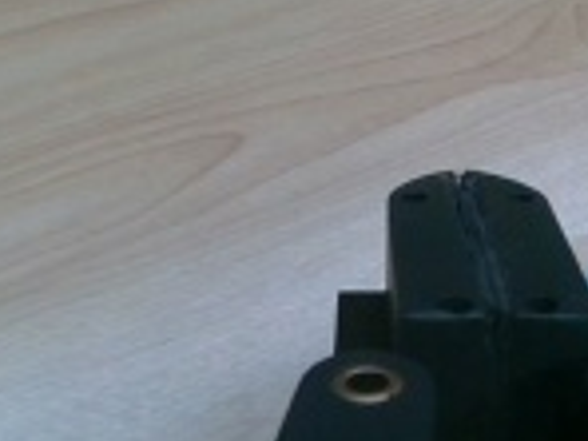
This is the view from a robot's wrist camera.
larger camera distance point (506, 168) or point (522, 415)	point (506, 168)
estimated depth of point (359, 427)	70 mm
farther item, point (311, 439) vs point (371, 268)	point (371, 268)
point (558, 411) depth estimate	82 mm
